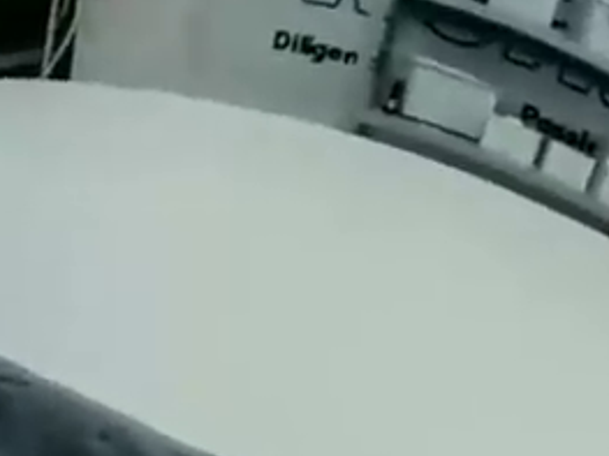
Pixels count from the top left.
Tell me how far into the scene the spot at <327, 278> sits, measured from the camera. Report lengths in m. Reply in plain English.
It's roughly 0.29 metres from the lens.
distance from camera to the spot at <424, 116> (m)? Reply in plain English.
Somewhere near 2.07 metres.
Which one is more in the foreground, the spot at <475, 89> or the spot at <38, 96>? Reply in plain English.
The spot at <38, 96> is nearer.
